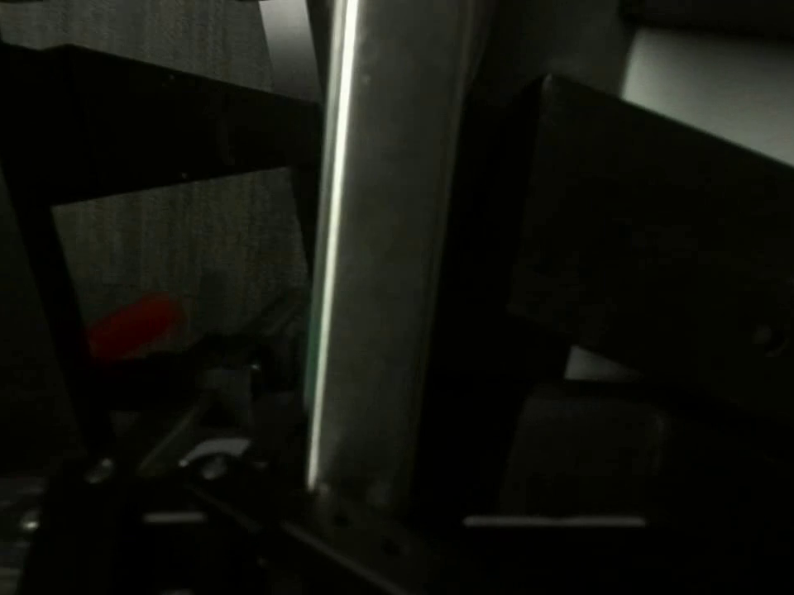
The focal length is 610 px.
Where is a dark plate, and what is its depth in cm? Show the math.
Pixel: (707, 240)
Edge pixels: (664, 374), (751, 152)
Span in the image = √((751 - 664)² + (374 - 152)²) = 238 px
True span ≈ 4.5 cm
Distance from the camera = focal length · true span / span in the image = 610 · 4.5 / 238 = 11.5 cm
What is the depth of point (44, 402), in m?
0.169
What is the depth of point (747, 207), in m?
0.113
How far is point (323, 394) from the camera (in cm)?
9.6
